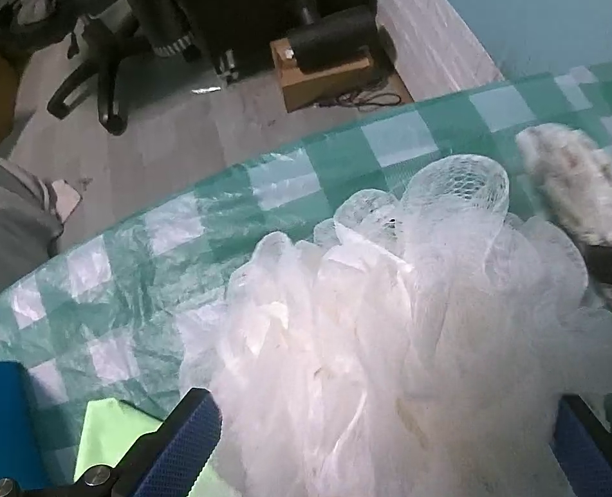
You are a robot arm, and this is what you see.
Do you have the table in sight? (yes/no)
yes
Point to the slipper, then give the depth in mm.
not in this picture
Work out how far the spot at pixel (579, 452) is from the spot at pixel (600, 214).
roughly 112 mm
